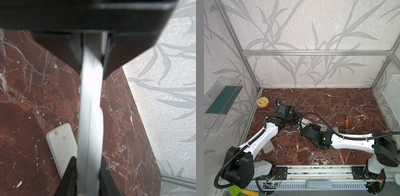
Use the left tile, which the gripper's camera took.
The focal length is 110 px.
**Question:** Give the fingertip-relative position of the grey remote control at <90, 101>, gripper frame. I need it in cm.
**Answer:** right 0.4 centimetres, up 5.5 centimetres and back 0.1 centimetres

